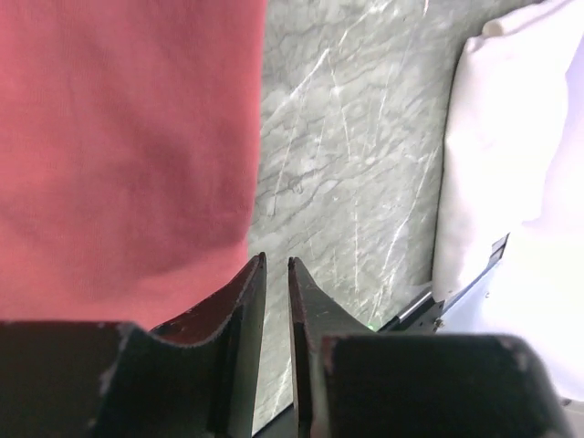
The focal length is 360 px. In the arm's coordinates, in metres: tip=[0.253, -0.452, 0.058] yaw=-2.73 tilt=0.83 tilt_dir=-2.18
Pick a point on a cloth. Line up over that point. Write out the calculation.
Cloth: pixel (130, 96)
Spot straight below the gripper: (222, 227)
Error right in the image ≈ -0.033 m
Error up in the image ≈ 0.065 m
Image right, in the arm's axes = (cos(yaw), sin(yaw)) = (cos(-2.73), sin(-2.73)) = (-0.916, -0.400)
Image up, in the arm's axes = (-sin(yaw), cos(yaw)) = (0.400, -0.916)
Move = error right × image right + error up × image up = -0.033 × (-0.916, -0.400) + 0.065 × (0.400, -0.916) = (0.056, -0.046) m
New position = tip + move = (0.253, -0.452) + (0.056, -0.046) = (0.309, -0.498) m
Length of the move = √(0.056² + (-0.046)²) = 0.072 m
Lined up before moving (within 0.02 m)? 0.072 ≥ 0.02, so no
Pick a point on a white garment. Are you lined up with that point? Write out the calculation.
White garment: pixel (507, 113)
Spot straight below the gripper: (222, 227)
Error right in the image ≈ 0.238 m
Error up in the image ≈ 0.031 m
Image right, in the arm's axes = (cos(yaw), sin(yaw)) = (cos(-2.73), sin(-2.73)) = (-0.916, -0.400)
Image up, in the arm's axes = (-sin(yaw), cos(yaw)) = (0.400, -0.916)
Move = error right × image right + error up × image up = 0.238 × (-0.916, -0.400) + 0.031 × (0.400, -0.916) = (-0.206, -0.124) m
New position = tip + move = (0.253, -0.452) + (-0.206, -0.124) = (0.047, -0.576) m
Length of the move = √((-0.206)² + (-0.124)²) = 0.240 m
Lined up (within 0.02 m)? 0.240 ≥ 0.02, so no
